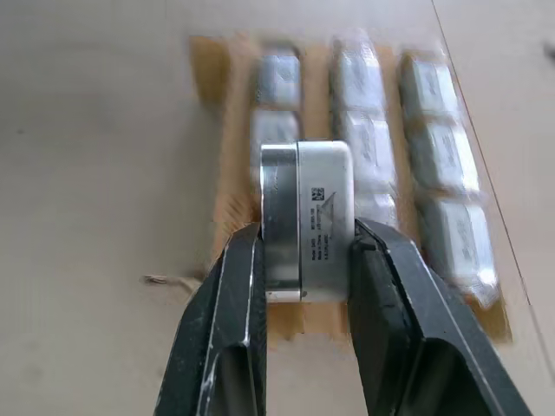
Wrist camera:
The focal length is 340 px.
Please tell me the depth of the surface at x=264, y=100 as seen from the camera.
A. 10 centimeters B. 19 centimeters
B.
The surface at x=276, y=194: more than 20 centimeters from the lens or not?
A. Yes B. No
B.
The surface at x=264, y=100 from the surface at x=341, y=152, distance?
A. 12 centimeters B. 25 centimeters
A.
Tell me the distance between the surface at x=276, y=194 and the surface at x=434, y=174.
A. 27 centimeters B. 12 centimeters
B.
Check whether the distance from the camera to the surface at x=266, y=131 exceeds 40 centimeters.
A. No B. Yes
A.
